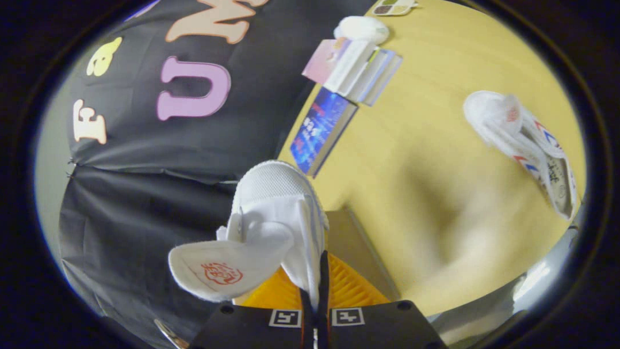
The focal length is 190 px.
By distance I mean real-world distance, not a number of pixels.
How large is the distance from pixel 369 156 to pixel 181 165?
0.863 metres

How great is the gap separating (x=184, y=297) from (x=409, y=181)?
2.727ft

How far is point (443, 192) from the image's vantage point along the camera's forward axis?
0.251 metres

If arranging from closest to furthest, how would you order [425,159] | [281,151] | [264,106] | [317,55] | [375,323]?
[375,323] < [425,159] < [317,55] < [264,106] < [281,151]

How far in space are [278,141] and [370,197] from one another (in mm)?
645

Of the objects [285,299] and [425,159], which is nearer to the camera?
[285,299]

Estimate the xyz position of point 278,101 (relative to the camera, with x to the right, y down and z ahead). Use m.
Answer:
(-0.137, -0.358, 0.746)

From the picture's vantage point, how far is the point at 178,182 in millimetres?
780

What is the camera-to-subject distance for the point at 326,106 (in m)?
0.496

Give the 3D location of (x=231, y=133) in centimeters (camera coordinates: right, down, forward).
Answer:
(-35.4, -21.4, 78.6)

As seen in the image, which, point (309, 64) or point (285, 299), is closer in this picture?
point (285, 299)

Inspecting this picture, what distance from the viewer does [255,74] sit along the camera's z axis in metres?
0.612

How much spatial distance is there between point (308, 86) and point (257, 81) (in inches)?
8.47

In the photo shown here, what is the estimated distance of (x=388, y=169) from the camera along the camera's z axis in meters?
0.352

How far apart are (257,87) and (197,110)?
0.889 ft

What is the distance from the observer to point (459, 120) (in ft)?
0.759

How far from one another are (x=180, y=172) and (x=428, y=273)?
1062 mm

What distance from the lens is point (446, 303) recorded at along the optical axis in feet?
0.596

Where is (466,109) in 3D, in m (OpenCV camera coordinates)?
(0.260, -0.133, 0.216)

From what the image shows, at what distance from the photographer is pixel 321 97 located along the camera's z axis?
52.6 centimetres

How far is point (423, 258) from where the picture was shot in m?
0.254

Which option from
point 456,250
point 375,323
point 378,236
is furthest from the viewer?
point 378,236

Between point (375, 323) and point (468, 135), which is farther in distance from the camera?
point (468, 135)
